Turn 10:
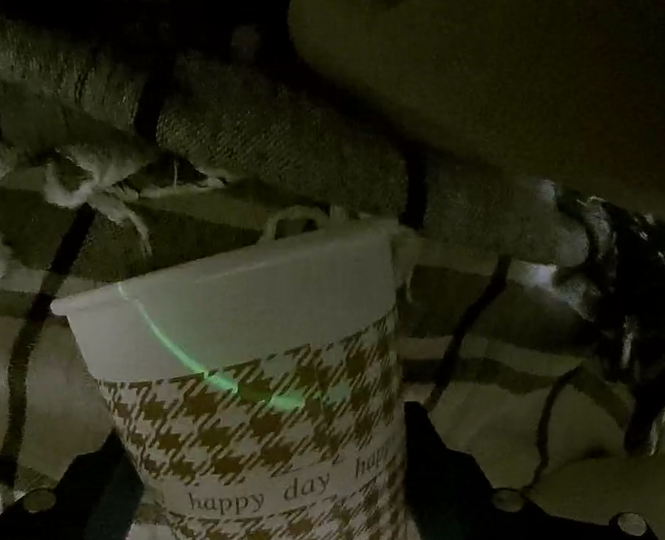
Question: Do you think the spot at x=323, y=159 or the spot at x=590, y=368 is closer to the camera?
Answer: the spot at x=323, y=159

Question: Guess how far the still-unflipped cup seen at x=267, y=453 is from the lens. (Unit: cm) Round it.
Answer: 7 centimeters

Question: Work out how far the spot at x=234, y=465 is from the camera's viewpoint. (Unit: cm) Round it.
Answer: 7 centimeters

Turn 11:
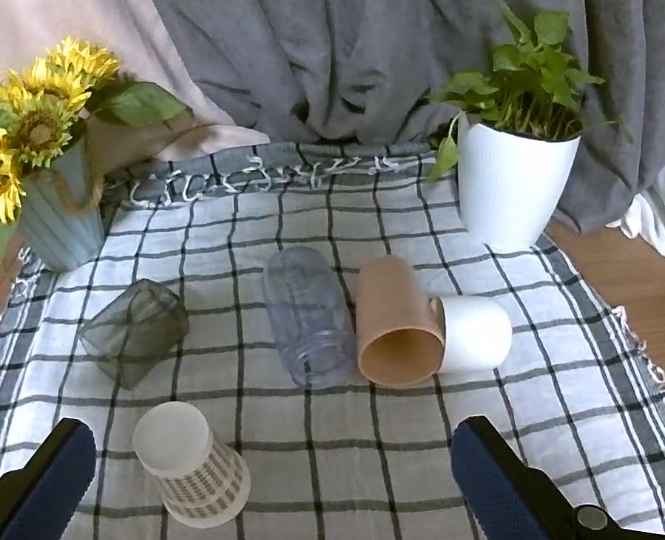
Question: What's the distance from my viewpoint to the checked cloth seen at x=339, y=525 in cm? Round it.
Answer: 30 centimeters

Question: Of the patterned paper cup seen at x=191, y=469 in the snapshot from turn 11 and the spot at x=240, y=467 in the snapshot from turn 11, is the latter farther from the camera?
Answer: yes

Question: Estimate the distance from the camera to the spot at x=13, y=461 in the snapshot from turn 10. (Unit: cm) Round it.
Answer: 10 centimeters

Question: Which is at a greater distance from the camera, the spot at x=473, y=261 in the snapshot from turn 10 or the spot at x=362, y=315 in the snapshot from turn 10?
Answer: the spot at x=473, y=261 in the snapshot from turn 10

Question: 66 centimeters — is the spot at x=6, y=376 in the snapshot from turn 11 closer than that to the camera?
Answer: yes

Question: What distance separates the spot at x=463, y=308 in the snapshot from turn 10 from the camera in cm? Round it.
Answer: 15 centimeters

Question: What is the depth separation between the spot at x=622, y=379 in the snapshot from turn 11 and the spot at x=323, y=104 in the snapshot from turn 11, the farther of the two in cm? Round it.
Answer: 21 centimeters

